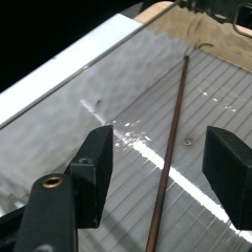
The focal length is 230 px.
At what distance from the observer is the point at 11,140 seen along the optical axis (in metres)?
0.166

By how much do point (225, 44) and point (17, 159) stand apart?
0.244 m

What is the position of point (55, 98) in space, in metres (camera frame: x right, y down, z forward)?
(-0.053, -0.021, 0.174)

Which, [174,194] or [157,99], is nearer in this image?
[174,194]

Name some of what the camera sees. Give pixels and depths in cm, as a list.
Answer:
- brown chopstick [169, 150]: 20.3 cm

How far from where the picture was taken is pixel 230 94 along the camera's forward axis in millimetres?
228

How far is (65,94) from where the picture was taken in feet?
0.584

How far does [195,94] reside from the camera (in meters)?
0.235

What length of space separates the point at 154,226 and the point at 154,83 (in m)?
0.148

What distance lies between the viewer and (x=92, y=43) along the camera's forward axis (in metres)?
0.315

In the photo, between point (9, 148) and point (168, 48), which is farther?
point (168, 48)

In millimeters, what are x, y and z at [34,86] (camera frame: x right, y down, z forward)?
(-112, -49, 286)

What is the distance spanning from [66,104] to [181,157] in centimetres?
10.7

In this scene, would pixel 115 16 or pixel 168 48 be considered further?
pixel 115 16

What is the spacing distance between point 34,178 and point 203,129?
0.159m

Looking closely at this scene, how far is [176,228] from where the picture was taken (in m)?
0.170

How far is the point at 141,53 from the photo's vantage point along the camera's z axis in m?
0.213

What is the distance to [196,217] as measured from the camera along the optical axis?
172mm
